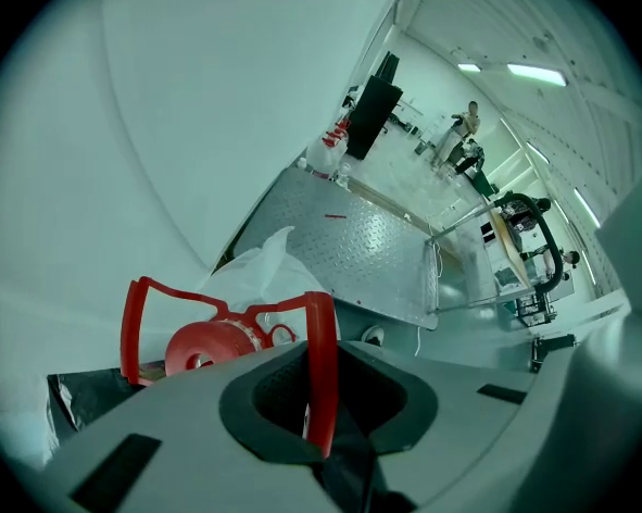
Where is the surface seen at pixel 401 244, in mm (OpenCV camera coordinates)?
(480, -77, 920)

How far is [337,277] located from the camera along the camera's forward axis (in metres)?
0.710

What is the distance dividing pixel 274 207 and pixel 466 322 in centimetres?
181.8

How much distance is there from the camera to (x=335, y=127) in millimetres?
1364

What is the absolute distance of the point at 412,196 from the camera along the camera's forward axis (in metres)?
2.200

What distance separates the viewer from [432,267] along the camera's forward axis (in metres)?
0.935

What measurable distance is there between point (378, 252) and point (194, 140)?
84.5cm

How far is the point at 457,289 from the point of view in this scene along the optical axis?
4.430 ft

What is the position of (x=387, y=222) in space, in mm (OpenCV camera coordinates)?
(407, -213, 958)

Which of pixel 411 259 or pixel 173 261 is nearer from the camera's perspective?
pixel 173 261

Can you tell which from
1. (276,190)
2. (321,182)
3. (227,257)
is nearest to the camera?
(227,257)

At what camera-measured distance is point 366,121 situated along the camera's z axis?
167.9 cm

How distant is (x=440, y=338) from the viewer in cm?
97.8

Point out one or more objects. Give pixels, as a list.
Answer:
- red carrying handle (323, 345)
- red cap (203, 345)

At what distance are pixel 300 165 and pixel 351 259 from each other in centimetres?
71.9

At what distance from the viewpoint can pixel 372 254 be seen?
0.814 meters

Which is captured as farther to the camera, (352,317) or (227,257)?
(352,317)

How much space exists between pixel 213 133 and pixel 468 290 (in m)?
1.112
